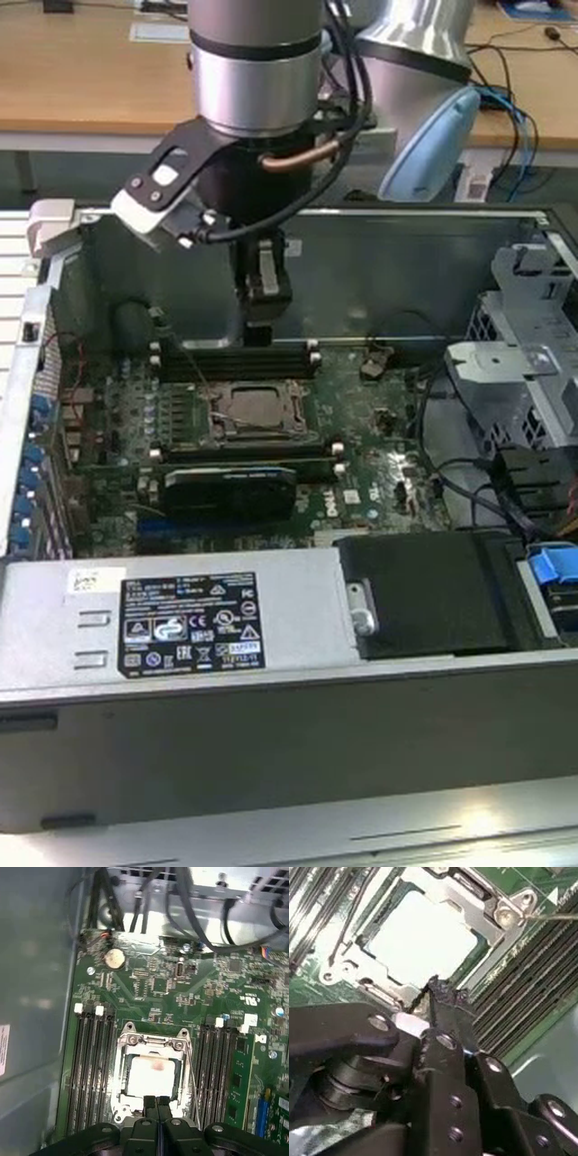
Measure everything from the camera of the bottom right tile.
- Find the depth of the spot at pixel (399, 1095).
- 11.2 cm
- What's the range from the camera to the spot at pixel (414, 1139)?
- 8.0 cm
- The spot at pixel (414, 1139) is how far from the spot at pixel (379, 973)?
- 15.9 cm
- Estimate the true distance between the spot at pixel (401, 1071) and the spot at pixel (312, 1095).
- 2.3 cm
- If I'm looking through this camera, how far away is the spot at pixel (541, 1001)?
- 25.0 cm
- how far past the spot at pixel (401, 1071) is the spot at pixel (379, 973), depth-wise
- 11.8 cm
